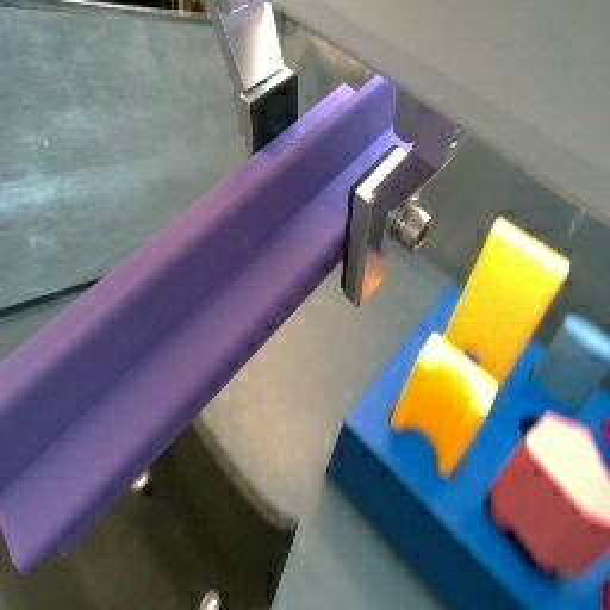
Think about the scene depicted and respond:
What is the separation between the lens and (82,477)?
10.4 centimetres

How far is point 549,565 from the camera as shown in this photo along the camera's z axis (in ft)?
0.71

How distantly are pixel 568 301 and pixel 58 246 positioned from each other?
0.56 metres

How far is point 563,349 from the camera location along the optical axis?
1.036 feet

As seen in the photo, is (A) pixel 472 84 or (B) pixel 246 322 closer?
(A) pixel 472 84

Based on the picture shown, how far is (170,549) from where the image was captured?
0.735 feet

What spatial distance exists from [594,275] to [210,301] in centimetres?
48.4

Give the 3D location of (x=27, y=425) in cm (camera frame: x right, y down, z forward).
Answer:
(-7.5, 2.5, 10.2)

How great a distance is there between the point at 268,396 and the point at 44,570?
176mm

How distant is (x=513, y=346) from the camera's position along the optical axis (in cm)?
28.0

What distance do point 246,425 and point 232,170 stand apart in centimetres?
27.0

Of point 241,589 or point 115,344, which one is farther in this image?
point 241,589

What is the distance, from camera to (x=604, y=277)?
426 millimetres

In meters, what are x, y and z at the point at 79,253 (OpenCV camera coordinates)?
(-0.205, -0.036, 0.347)

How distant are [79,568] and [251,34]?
22.6 cm

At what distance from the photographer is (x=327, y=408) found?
1.091ft

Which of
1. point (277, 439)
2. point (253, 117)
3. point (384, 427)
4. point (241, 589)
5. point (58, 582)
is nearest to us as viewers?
point (253, 117)

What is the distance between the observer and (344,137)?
14.9cm

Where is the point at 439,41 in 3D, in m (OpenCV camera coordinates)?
(0.025, -0.035, 0.066)

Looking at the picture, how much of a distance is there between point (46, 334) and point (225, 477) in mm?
126

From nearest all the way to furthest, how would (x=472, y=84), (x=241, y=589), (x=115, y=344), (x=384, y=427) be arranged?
(x=472, y=84) → (x=115, y=344) → (x=241, y=589) → (x=384, y=427)

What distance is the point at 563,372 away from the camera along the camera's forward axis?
12.52 inches

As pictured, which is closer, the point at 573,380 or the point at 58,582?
the point at 58,582
